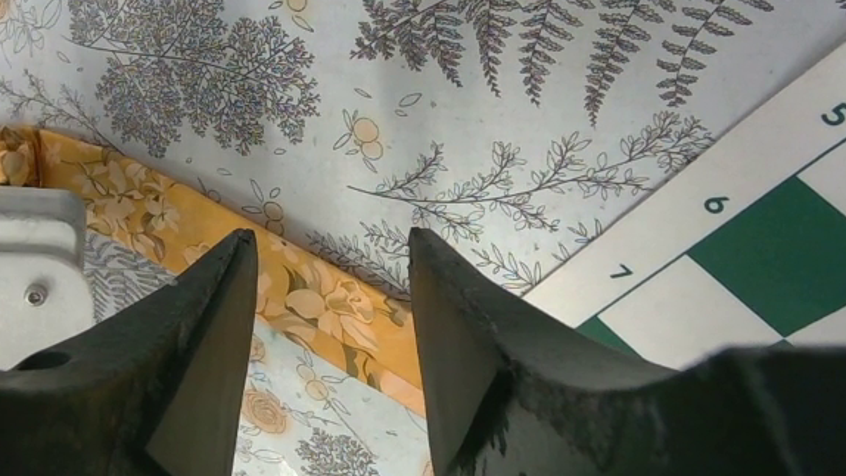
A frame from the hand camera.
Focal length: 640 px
the checkered board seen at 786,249 L/R of the gripper - Right.
fingertips to the floral cloth seen at 317,305 along approach axis - 42 mm.
approach-axis distance from the jaw tips to the checkered board - 14 mm.
sideways alignment to the floral cloth seen at 317,305 - Left 6 mm.
